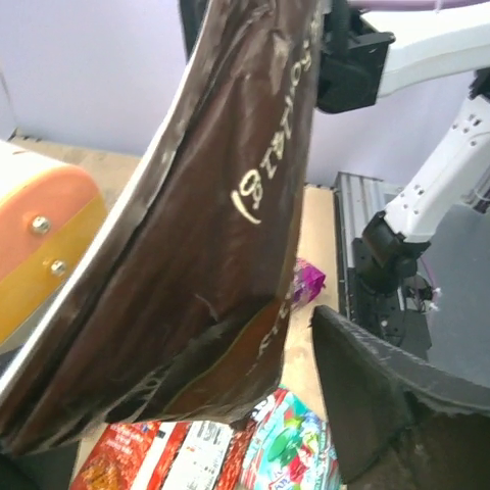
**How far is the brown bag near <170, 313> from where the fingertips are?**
The brown bag near <170, 313> is 76mm away.

